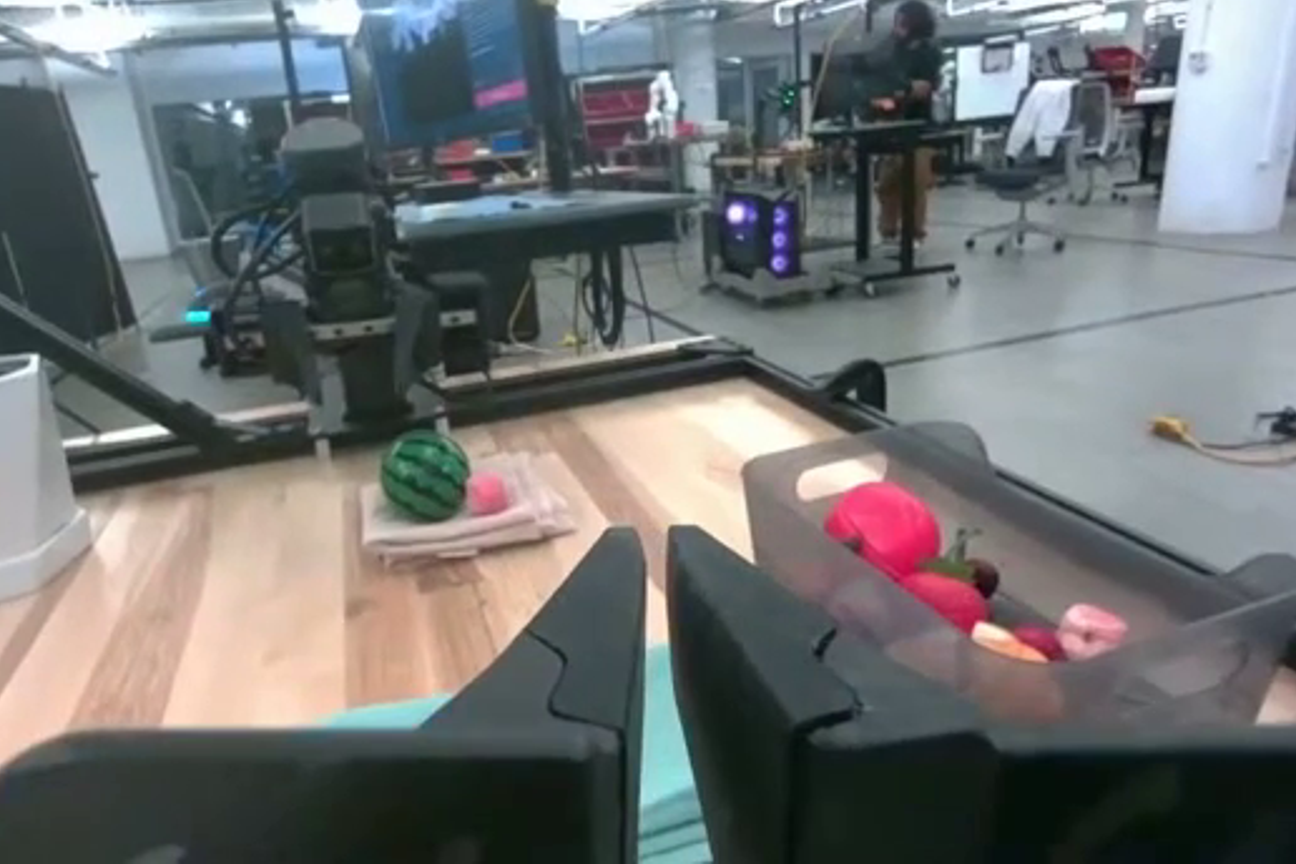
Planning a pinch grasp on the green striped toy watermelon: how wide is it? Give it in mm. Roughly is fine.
55mm
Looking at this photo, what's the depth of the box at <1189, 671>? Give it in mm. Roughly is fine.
269mm
